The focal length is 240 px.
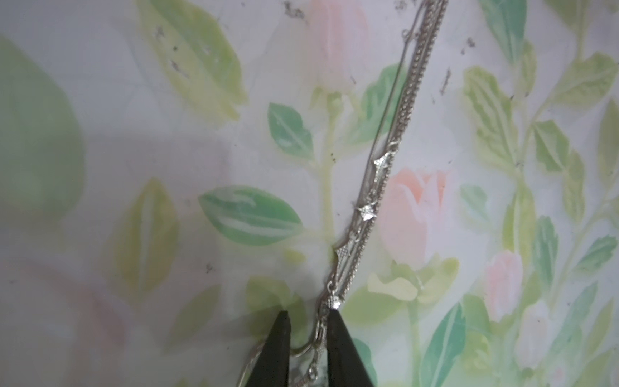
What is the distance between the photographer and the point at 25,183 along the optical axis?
0.227 ft

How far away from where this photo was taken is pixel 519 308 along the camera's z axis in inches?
5.68

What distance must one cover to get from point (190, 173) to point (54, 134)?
1.45 inches

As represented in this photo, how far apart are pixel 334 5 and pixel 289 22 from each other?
0.019 m

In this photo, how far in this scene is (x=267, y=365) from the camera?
0.069m

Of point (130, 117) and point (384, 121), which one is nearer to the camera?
point (130, 117)

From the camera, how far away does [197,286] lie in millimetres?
87

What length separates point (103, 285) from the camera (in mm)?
78

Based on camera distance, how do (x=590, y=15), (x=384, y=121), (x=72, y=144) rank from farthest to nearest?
(x=590, y=15) > (x=384, y=121) > (x=72, y=144)

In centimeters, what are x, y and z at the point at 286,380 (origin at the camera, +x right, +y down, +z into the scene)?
(-0.9, 6.7, 9.3)

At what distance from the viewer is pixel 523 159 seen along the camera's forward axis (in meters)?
0.129

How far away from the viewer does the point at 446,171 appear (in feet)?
0.375

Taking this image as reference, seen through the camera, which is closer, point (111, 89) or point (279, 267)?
point (111, 89)

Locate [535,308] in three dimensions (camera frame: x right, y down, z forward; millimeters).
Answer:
(139, 66, 149)

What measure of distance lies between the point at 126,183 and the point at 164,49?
41 mm

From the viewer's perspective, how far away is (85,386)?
81mm

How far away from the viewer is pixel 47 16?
66 mm

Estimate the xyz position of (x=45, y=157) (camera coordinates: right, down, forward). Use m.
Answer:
(-0.076, -0.010, 0.070)

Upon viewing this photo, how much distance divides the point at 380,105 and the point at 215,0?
6.8 cm

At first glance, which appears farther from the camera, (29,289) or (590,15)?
(590,15)

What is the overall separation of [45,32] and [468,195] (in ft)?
0.550

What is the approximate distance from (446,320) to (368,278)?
0.183 ft

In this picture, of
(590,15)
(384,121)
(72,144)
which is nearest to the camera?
(72,144)
